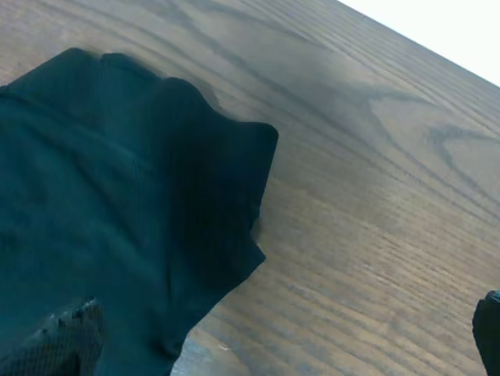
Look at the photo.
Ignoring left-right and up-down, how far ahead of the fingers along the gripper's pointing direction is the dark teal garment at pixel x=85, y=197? Roughly 138 mm.
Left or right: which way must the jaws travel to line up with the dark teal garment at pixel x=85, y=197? Left for the dark teal garment at pixel x=85, y=197.
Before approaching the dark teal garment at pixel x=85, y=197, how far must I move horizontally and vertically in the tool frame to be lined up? Go 124 mm to the left and 46 mm down.
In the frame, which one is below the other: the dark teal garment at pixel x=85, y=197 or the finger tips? In the frame, the finger tips are below the dark teal garment at pixel x=85, y=197.
